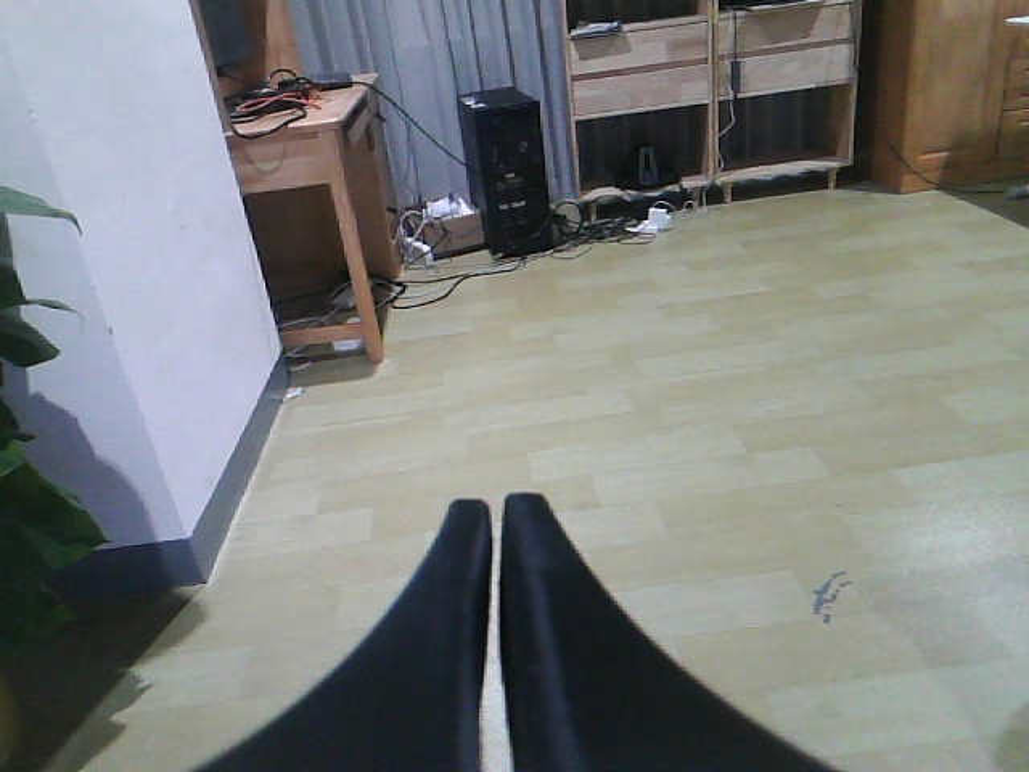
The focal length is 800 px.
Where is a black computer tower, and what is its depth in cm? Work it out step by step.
Position in the image: (505, 171)
Endpoints: (496, 89), (521, 255)
Apparent span = sqrt((521 - 496)^2 + (255 - 89)^2) = 168 px
Actual span: about 65.6 cm
Distance = focal length * actual span / apparent span = 800 * 65.6 / 168 = 312.4 cm
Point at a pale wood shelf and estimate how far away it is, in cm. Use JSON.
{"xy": [708, 73], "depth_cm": 322.5}
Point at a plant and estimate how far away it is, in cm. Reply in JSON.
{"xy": [24, 483], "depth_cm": 101.9}
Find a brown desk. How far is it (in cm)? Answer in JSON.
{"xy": [314, 145], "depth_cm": 217.6}
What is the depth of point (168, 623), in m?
1.482
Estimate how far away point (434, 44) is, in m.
3.512
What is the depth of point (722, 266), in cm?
282.2
